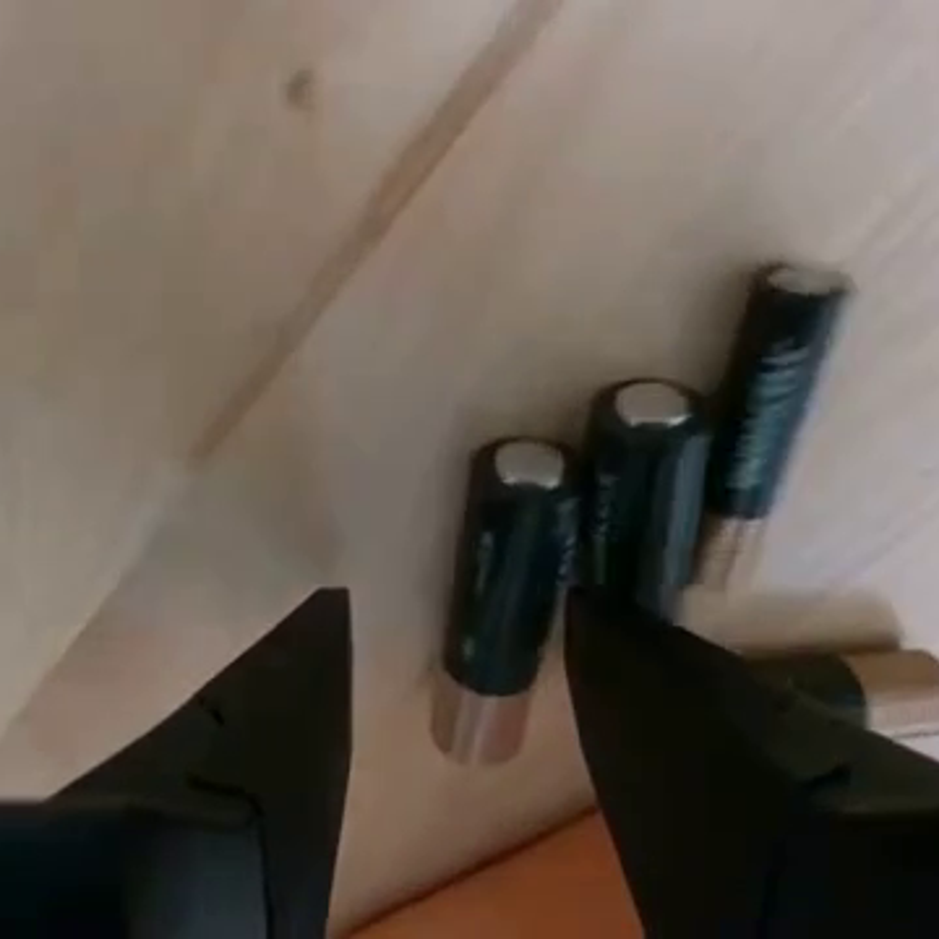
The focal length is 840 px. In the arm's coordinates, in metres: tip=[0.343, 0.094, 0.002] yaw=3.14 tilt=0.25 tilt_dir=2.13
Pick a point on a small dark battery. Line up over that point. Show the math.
Small dark battery: pixel (762, 402)
Where the gripper would land: (456, 614)
Gap right in the picture ≈ 0.035 m
Gap up in the picture ≈ 0.028 m
Picture right, in the arm's axes = (cos(yaw), sin(yaw)) = (cos(3.14), sin(3.14)) = (-1.000, 0.002)
Picture up, in the arm's axes = (-sin(yaw), cos(yaw)) = (-0.002, -1.000)
Move = gap right × picture right + gap up × picture up = 0.035 × (-1.000, 0.002) + 0.028 × (-0.002, -1.000) = (-0.035, -0.028) m
New position = tip + move = (0.343, 0.094) + (-0.035, -0.028) = (0.308, 0.066) m
Distance to move = √((-0.035)² + (-0.028)²) = 0.045 m
Lined up before the move (within 0.02 m)? 0.045 ≥ 0.02, so no
